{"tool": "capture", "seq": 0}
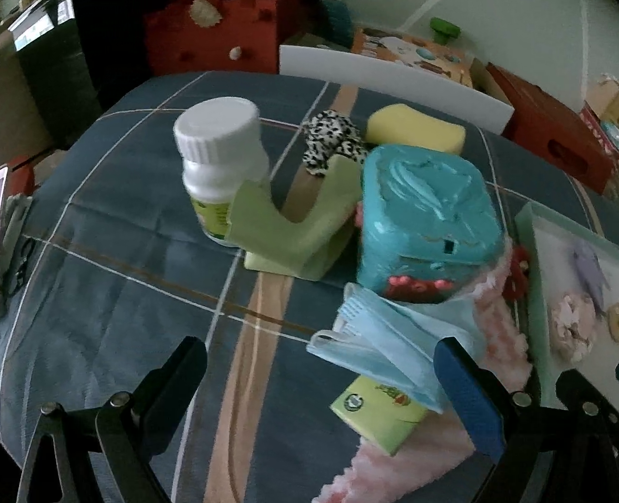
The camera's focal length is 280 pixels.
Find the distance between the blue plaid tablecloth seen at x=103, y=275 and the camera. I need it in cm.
roughly 18.9 cm
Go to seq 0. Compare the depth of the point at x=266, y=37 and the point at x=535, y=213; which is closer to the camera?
the point at x=535, y=213
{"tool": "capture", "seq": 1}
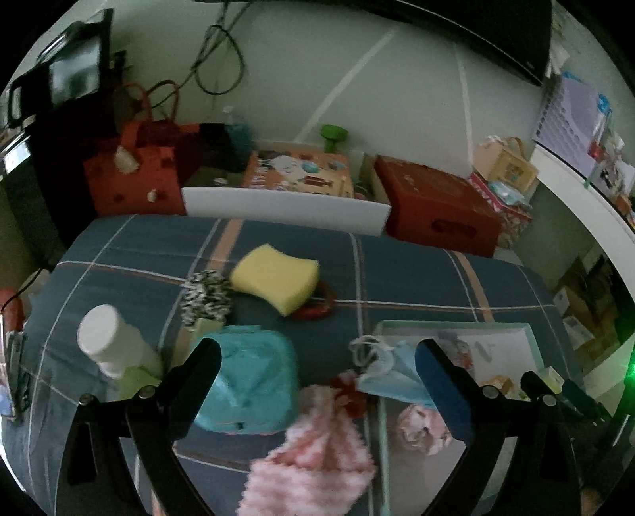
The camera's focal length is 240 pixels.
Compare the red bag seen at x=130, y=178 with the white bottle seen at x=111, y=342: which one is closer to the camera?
the white bottle
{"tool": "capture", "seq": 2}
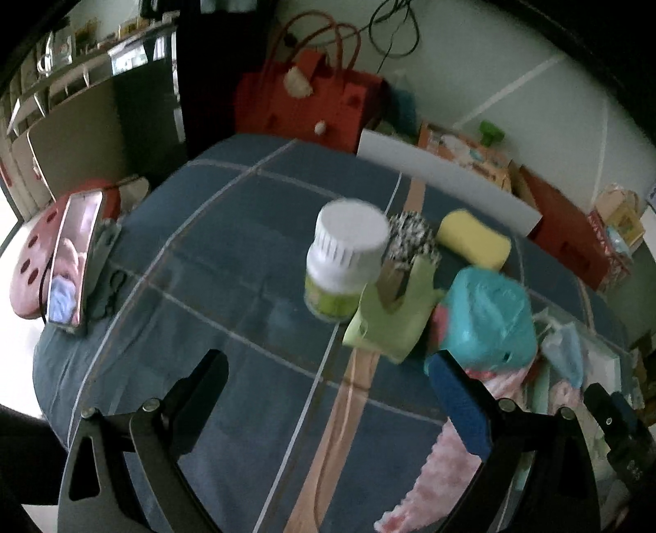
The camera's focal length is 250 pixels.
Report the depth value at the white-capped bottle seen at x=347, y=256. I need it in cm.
roughly 15.6 cm
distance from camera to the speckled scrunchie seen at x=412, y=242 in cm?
roughly 26.0 cm
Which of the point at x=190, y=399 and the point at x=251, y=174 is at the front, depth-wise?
the point at x=190, y=399
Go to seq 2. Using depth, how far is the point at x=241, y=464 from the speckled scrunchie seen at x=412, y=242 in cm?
roughly 26.6 cm
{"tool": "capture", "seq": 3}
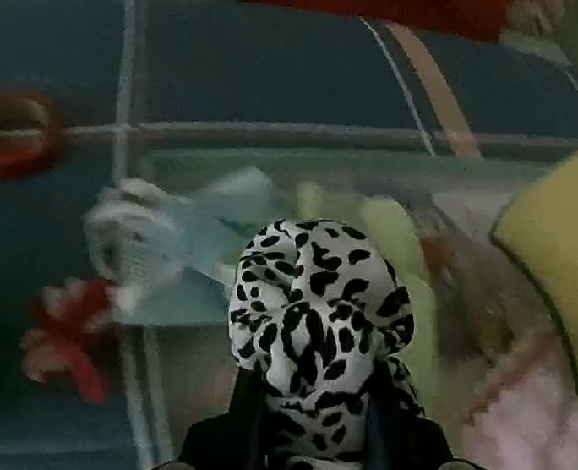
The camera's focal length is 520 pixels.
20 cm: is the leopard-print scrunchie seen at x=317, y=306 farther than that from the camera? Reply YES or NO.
NO
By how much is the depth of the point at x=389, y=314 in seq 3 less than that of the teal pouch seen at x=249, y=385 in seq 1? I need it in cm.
2.5 cm
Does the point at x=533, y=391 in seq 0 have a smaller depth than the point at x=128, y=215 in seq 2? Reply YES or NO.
YES
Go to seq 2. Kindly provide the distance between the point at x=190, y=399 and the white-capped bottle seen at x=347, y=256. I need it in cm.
roughly 11.8 cm
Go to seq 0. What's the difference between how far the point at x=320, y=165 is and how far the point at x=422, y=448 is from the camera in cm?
roughly 11.7 cm
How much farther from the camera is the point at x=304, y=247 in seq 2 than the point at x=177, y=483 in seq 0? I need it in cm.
14.9 cm
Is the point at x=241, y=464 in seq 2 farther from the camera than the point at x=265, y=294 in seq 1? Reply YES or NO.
NO
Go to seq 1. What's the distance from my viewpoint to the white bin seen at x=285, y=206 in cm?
roughly 43.1 cm
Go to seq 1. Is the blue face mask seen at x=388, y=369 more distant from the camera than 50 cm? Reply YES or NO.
NO
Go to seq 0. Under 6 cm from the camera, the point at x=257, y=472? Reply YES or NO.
NO
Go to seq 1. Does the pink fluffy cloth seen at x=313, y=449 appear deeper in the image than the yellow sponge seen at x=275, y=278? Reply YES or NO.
NO
